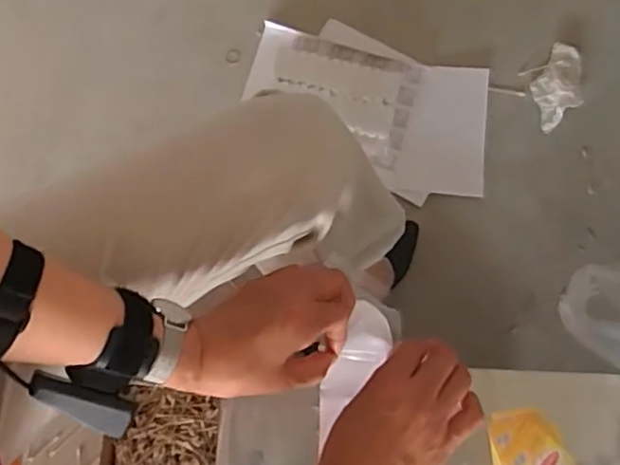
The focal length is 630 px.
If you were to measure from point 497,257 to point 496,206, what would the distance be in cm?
8.5

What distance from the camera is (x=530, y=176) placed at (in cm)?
103.4

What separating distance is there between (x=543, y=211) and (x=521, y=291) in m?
0.140

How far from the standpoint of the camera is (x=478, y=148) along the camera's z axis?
40.33 inches

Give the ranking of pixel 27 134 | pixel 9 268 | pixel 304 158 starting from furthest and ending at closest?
pixel 27 134, pixel 304 158, pixel 9 268

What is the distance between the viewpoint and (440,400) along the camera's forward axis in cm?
44.0

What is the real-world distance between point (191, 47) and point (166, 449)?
66.1cm

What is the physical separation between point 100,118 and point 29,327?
74.4 centimetres

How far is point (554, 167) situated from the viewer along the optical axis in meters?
1.035

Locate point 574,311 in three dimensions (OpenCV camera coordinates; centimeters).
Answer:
(24.2, 7.2, 57.4)

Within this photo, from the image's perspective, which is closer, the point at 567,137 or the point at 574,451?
the point at 574,451

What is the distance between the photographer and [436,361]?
453 mm

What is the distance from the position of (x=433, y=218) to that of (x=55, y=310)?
0.721 meters

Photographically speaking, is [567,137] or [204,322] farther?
[567,137]

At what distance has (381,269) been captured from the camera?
90.8 centimetres

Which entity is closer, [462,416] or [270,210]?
[462,416]

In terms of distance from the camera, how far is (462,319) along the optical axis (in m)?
0.975

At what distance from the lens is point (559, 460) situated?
0.500m

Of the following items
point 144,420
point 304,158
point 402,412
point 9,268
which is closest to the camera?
point 9,268

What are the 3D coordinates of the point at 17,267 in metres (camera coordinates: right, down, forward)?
(-0.173, 0.020, 0.371)

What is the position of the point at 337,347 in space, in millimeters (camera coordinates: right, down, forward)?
(22, 92, 503)

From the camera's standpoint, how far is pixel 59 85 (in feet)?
3.514

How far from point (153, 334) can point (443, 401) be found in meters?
0.206
